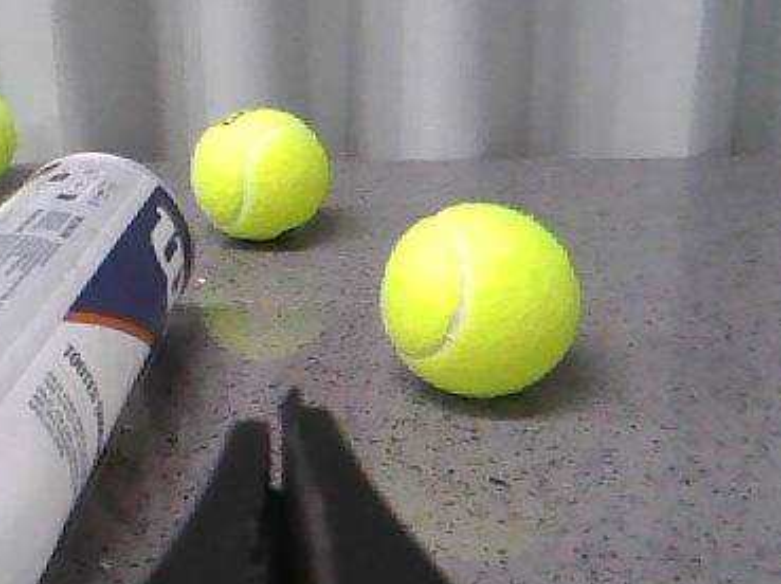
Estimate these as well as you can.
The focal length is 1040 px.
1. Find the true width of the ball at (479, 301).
about 6.6 centimetres
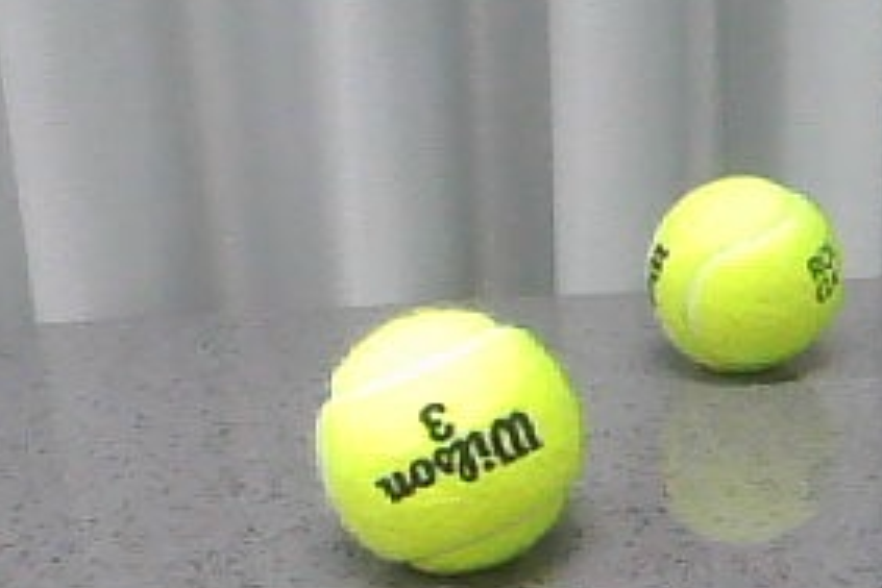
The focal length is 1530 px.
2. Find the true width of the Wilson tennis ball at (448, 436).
about 6.6 centimetres
